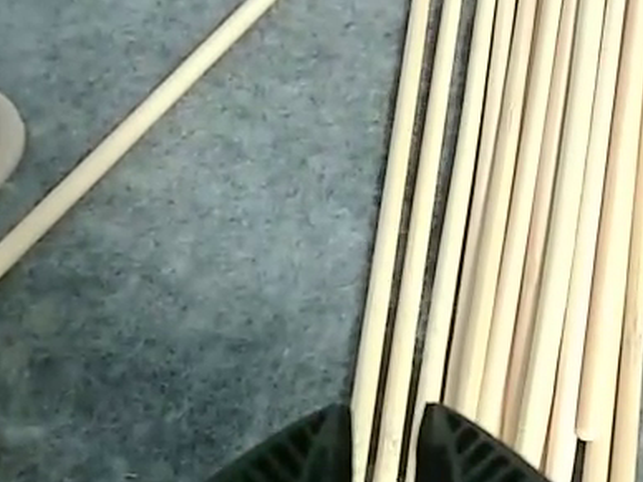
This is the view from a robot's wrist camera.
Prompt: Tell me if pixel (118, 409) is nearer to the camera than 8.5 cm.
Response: no

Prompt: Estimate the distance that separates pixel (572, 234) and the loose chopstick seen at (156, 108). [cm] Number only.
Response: 11.4

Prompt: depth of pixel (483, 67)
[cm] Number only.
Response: 21.2

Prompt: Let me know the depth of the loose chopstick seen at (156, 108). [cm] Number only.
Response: 20.6

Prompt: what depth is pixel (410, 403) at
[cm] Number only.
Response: 17.5

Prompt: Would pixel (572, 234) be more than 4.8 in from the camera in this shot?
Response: yes

